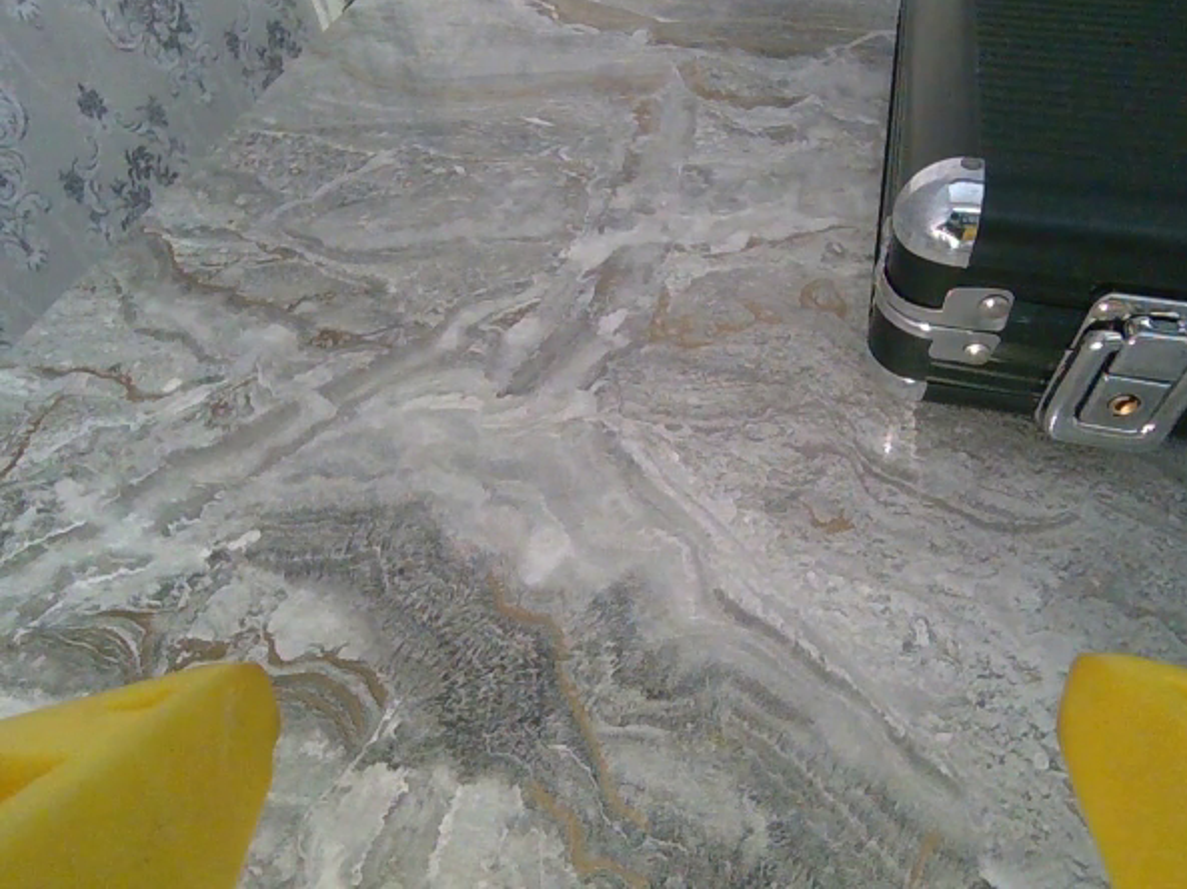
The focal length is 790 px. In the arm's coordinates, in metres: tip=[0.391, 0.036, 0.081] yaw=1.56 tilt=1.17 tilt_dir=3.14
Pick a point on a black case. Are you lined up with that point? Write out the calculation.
Black case: at (1077, 253)
Going straight down, the gripper lands at: (672, 840)
Offset right in the picture: about 0.080 m
Offset up in the picture: about 0.085 m
Picture right, in the arm's axes = (cos(yaw), sin(yaw)) = (cos(1.56), sin(1.56)) = (0.011, 1.000)
Picture up, in the arm's axes = (-sin(yaw), cos(yaw)) = (-1.000, 0.011)
Move = offset right * picture right + offset up * picture up = 0.080 * (0.011, 1.000) + 0.085 * (-1.000, 0.011) = (-0.084, 0.081) m
New position = tip + move = (0.391, 0.036) + (-0.084, 0.081) = (0.307, 0.117) m
Distance to move = sqrt((-0.084)^2 + 0.081^2) = 0.117 m
Lined up (within 0.02 m)? 0.117 >= 0.02, so no
